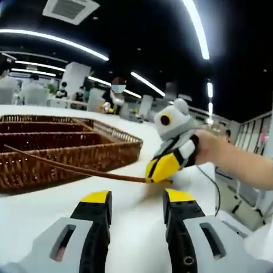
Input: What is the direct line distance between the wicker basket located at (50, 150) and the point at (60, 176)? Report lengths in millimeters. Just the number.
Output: 44
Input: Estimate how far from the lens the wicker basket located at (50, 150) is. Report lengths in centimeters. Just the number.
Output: 12.1
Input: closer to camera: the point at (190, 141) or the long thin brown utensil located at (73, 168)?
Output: long thin brown utensil located at (73, 168)
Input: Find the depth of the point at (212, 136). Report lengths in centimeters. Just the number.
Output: 23.2
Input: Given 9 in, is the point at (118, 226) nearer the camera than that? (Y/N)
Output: Y
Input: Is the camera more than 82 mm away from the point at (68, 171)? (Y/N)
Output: Y
